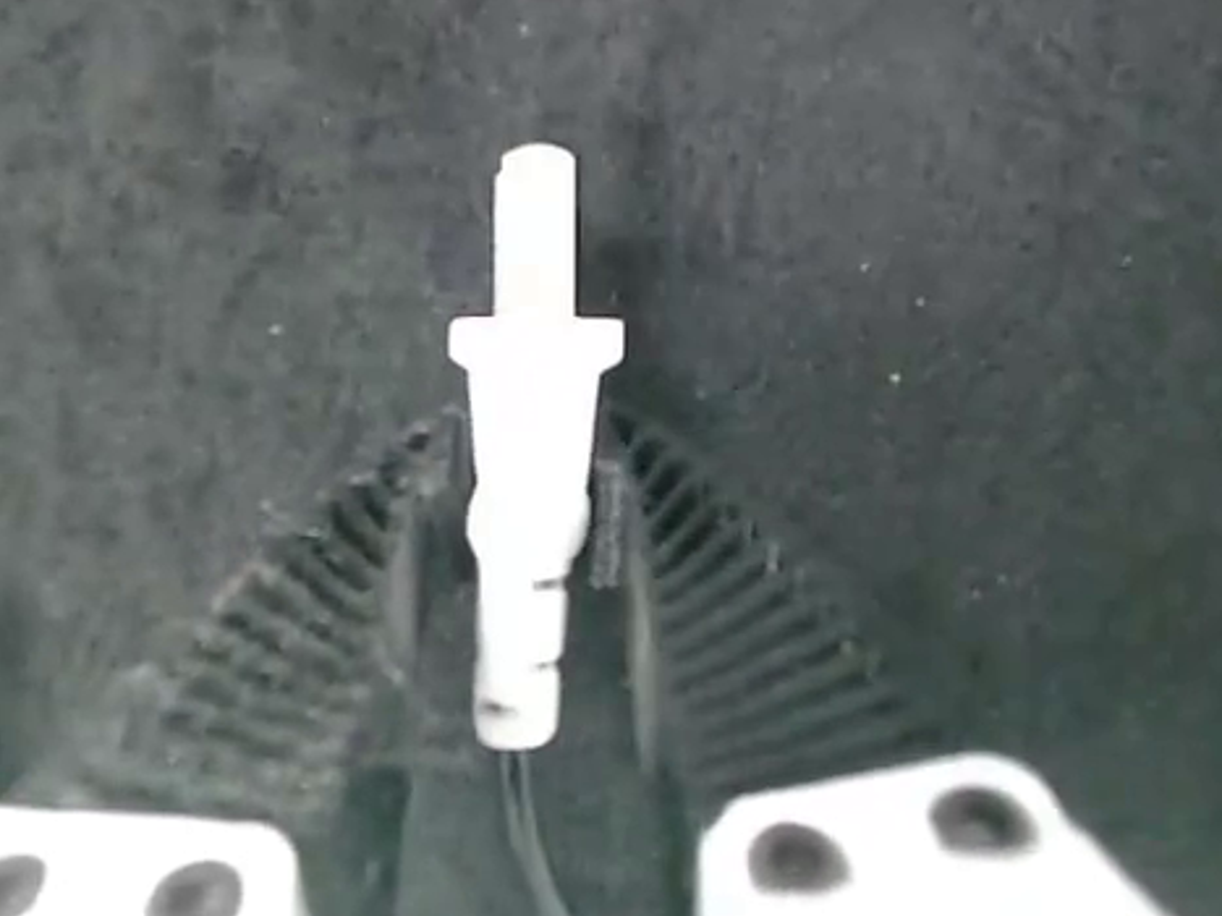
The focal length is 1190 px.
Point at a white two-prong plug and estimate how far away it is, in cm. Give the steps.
Position in the image: (532, 346)
Edge pixels: (536, 145), (536, 747)
Apparent size = 747 - 145 = 602 px
True size: about 5.8 cm
Depth = focal length * true size / apparent size = 1190 * 5.8 / 602 = 11.5 cm
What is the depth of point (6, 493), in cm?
12.3
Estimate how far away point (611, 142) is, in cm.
12.0
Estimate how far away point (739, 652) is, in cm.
9.4
